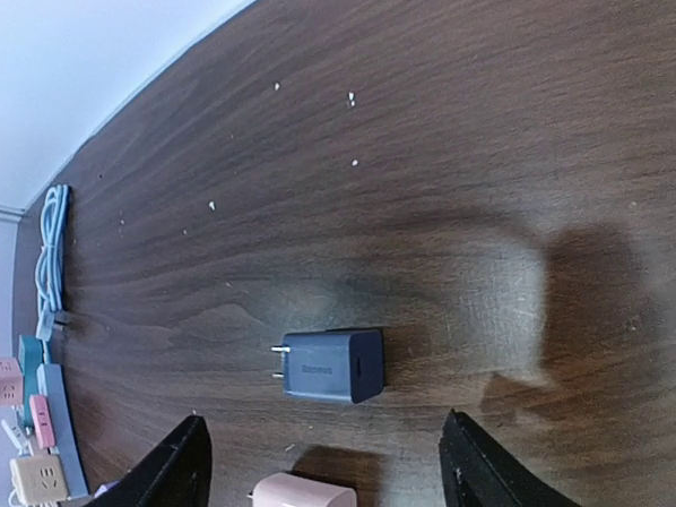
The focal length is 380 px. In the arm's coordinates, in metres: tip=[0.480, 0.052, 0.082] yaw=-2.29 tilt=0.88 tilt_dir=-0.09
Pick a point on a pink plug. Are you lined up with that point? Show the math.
Pink plug: pixel (283, 489)
Spot straight below the gripper: (420, 397)
Gap right in the image ≈ -0.058 m
Gap up in the image ≈ -0.046 m
Image right, in the arm's axes = (cos(yaw), sin(yaw)) = (cos(-2.29), sin(-2.29)) = (-0.659, -0.752)
Image up, in the arm's axes = (-sin(yaw), cos(yaw)) = (0.752, -0.659)
Move = gap right * image right + gap up * image up = -0.058 * (-0.659, -0.752) + (-0.046) * (0.752, -0.659) = (0.004, 0.074) m
Goal = tip + move = (0.480, 0.052) + (0.004, 0.074) = (0.484, 0.126) m
Distance to move = sqrt(0.004^2 + 0.074^2) = 0.074 m
Lined up (within 0.02 m)? 0.074 >= 0.02, so no
